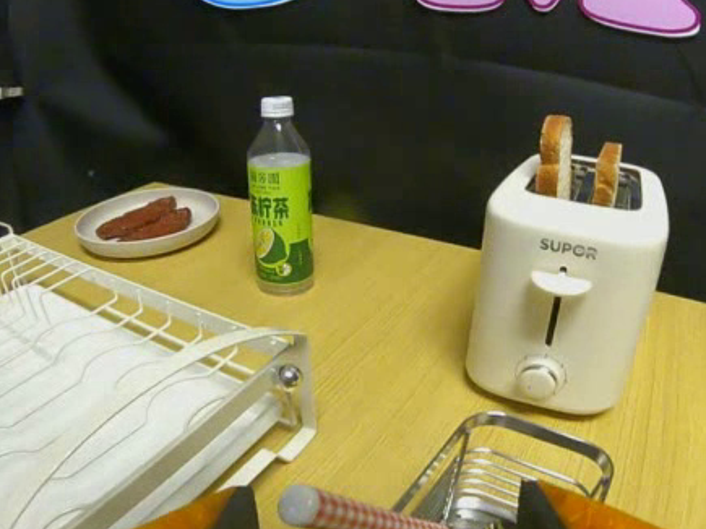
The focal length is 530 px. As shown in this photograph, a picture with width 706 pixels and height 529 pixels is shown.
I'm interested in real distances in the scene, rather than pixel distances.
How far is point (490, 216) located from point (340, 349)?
0.190 m

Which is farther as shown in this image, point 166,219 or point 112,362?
point 166,219

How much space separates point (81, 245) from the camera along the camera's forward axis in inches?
24.96

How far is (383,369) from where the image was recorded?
418 millimetres

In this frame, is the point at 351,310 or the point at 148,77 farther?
the point at 148,77

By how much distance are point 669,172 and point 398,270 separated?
14.12 inches

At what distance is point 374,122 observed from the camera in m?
0.684

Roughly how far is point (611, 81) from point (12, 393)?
2.317 feet

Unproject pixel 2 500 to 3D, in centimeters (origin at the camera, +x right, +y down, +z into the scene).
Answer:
(-24.2, 17.7, 26.6)

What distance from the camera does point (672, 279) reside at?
60.7 cm

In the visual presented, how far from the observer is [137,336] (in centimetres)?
43.6

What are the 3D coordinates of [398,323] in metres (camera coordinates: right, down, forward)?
(0.041, 0.062, 0.482)

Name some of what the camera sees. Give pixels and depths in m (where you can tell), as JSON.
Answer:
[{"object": "dish rack", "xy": [51, 396], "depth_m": 0.359}, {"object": "white toaster", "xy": [563, 305], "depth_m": 0.313}, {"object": "spoon", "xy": [364, 516]}, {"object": "green-labelled bottle", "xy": [279, 200], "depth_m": 0.474}, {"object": "wooden table", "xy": [378, 364], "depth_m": 0.426}]

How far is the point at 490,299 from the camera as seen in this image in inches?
13.68

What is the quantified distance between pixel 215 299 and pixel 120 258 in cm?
16.9

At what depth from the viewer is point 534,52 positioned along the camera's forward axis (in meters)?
0.557

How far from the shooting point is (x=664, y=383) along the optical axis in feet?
1.240
